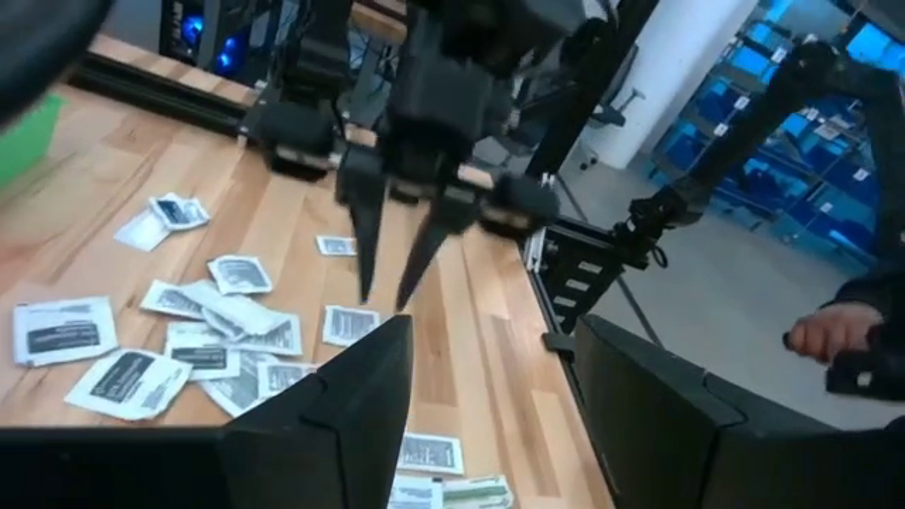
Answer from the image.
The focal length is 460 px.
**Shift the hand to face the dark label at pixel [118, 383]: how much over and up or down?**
left: 237 millimetres, down: 127 millimetres

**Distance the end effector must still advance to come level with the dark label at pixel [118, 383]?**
roughly 159 millimetres

